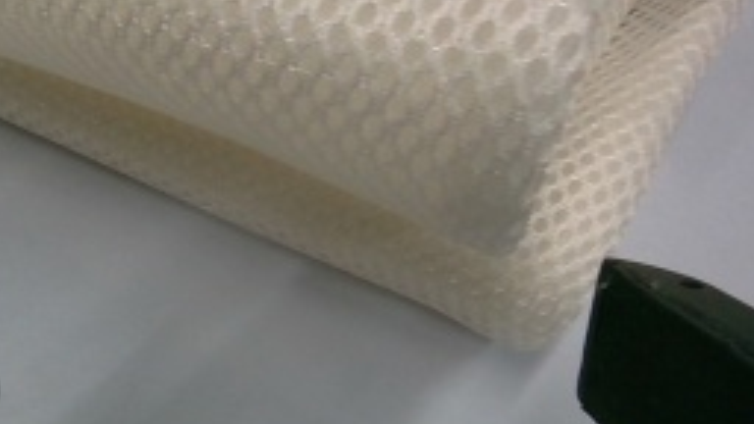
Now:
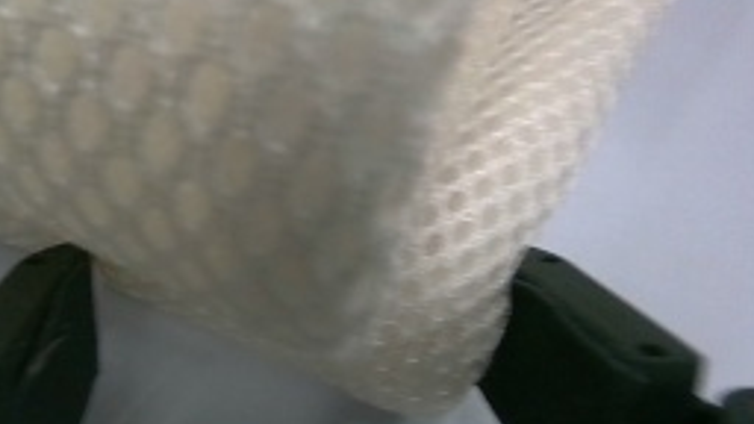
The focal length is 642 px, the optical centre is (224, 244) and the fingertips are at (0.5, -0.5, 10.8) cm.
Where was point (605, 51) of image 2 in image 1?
[664, 90]
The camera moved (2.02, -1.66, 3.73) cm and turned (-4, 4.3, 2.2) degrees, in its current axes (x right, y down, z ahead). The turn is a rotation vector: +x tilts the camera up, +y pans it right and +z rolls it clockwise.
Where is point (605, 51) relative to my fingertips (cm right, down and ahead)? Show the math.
In image 1: (664, 90)
Lens distortion: small, but the parallax is too slight for a reliable depth
Depth ≈ 9.4 cm
Right of the camera = (x − centre x) × depth ÷ focal length = (605 − 224) × 9.4 ÷ 642 = 5.6 cm
Down from the camera = (y − centre y) × depth ÷ focal length = (51 − 244) × 9.4 ÷ 642 = -2.8 cm
From the fingertips = (right, down, depth) − fingertips = (5.6, -2.8, 9.4) − (0.5, -0.5, 10.8) = (5.1, -2.3, -1.4) cm
Between the fingers? no
